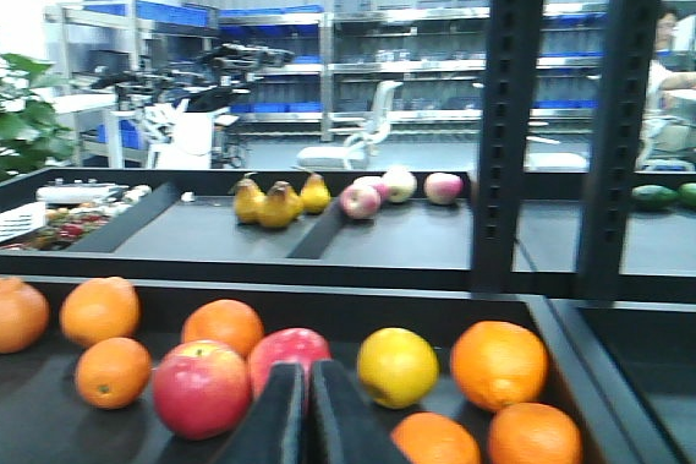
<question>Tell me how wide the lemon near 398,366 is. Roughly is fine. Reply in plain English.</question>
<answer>I'd say 8 cm.</answer>
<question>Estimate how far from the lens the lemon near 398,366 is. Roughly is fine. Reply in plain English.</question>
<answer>I'd estimate 61 cm.</answer>
